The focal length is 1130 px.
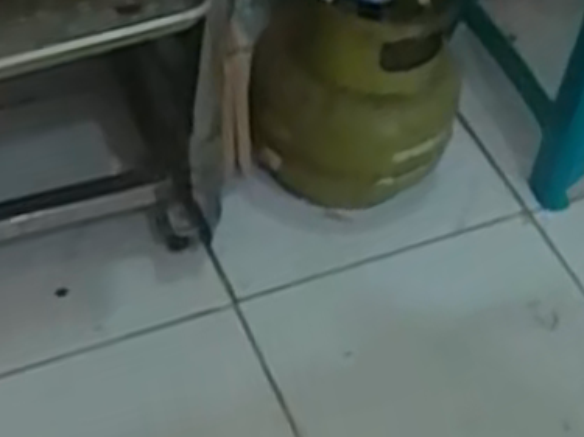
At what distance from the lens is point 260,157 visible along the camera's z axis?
52.04 inches

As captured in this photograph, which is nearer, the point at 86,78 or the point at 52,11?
the point at 52,11

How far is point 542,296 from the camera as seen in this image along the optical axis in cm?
135.1

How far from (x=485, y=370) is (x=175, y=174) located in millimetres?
462

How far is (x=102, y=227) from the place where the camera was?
1.253 meters

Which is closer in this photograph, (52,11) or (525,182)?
(52,11)

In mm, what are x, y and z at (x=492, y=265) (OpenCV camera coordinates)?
(240, 56, 1344)

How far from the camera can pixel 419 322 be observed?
4.489 ft

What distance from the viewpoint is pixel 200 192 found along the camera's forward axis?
4.031 ft

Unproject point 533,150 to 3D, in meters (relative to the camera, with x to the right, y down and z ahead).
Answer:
(0.277, -0.079, 1.286)

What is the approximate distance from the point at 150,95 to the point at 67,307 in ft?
0.851

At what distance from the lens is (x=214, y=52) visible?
105.7 cm

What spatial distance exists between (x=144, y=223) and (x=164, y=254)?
4.6 centimetres

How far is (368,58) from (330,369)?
1.340 ft

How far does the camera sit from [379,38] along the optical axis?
1.161 m

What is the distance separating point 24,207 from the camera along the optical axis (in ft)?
3.821

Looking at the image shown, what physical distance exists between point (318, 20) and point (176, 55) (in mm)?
166

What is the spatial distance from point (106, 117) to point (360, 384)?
1.466 ft

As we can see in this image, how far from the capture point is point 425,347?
137.6 cm

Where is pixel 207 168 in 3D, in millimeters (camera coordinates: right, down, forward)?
(-89, -53, 1194)
